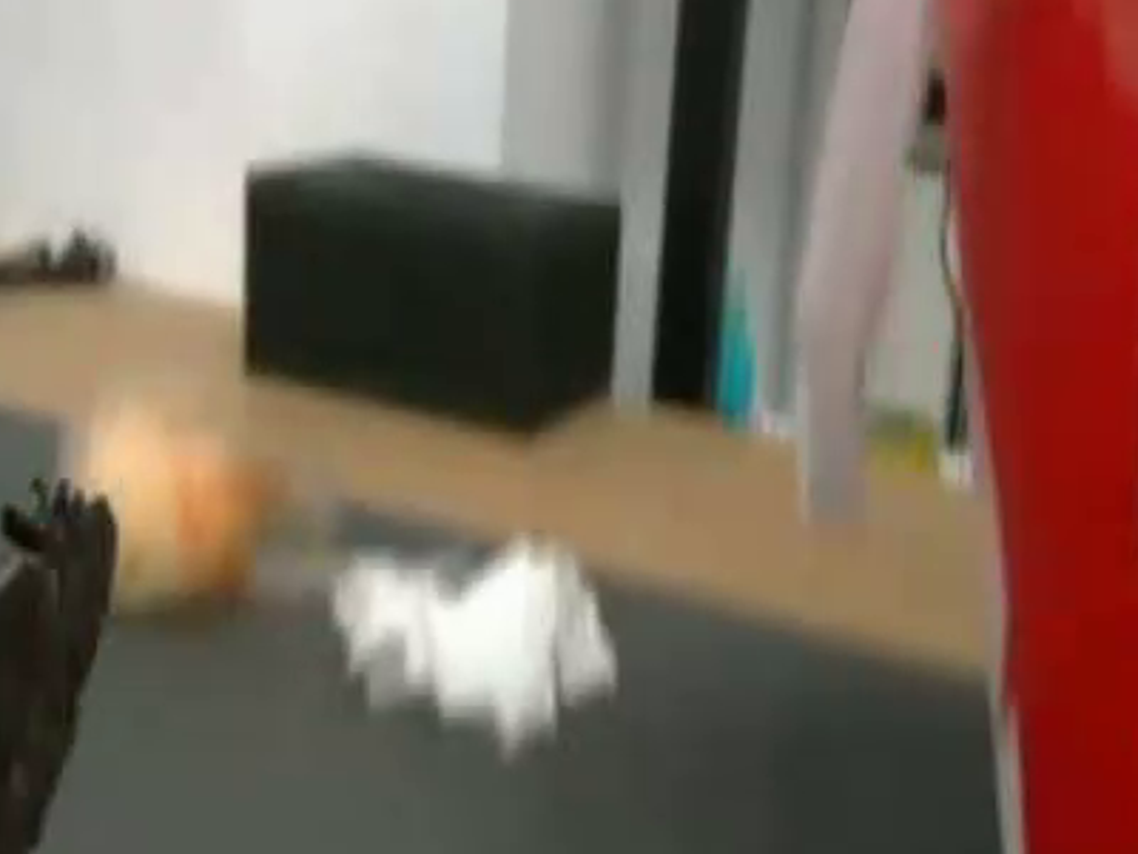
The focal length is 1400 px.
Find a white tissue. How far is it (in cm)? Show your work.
Pixel: (493, 650)
Edge pixels: (347, 661), (607, 637)
Span in the image = √((607 − 347)² + (661 − 637)²) = 261 px
Physical span ≈ 10.4 cm
Distance = focal length × physical span ÷ span in the image = 1400 × 10.4 ÷ 261 = 55.8 cm
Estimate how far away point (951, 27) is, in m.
0.266
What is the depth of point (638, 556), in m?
0.634
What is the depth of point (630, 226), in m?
1.079
